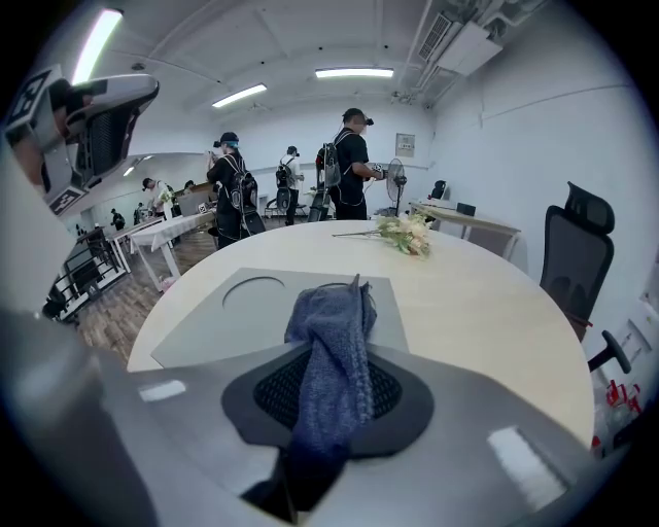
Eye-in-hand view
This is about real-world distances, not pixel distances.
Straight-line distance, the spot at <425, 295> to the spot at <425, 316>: 0.06 m.
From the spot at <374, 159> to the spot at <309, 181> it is 1.82 m.
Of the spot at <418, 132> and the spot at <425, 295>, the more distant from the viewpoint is the spot at <418, 132>.
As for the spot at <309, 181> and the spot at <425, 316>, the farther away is the spot at <309, 181>.
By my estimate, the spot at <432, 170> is 3.04 m from the camera.
